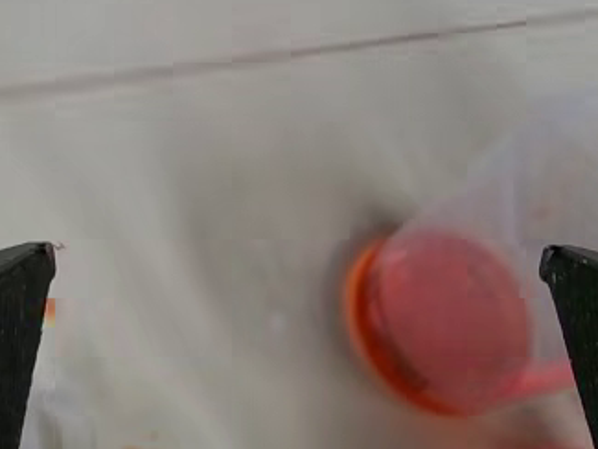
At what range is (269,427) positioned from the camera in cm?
23.3

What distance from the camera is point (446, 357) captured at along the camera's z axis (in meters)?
0.243

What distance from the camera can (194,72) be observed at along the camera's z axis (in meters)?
0.285

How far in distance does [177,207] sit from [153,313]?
0.134ft

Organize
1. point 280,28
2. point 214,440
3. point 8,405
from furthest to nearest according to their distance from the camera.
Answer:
point 280,28 → point 214,440 → point 8,405

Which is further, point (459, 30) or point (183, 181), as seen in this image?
point (459, 30)

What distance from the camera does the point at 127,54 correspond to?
0.277m

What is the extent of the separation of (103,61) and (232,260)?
0.091m

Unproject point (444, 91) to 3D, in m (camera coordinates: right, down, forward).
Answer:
(0.064, -0.060, 0.334)

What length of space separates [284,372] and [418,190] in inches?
3.98

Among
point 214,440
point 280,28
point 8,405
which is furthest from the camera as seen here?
point 280,28

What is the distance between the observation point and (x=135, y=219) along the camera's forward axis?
0.808ft

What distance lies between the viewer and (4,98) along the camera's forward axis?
0.811ft

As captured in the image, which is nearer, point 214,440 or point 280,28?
point 214,440

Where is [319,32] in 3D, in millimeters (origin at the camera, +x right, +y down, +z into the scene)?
(8, -84, 321)

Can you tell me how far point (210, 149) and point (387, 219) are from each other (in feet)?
0.242

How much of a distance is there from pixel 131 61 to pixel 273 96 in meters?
0.058

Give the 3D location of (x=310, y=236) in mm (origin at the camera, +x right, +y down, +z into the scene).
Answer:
(4, 4, 272)

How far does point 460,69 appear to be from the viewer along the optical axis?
0.345m

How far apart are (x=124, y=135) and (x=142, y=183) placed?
0.020 m

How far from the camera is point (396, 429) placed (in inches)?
9.88

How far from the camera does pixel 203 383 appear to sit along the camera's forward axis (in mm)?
231

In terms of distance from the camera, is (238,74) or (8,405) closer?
(8,405)
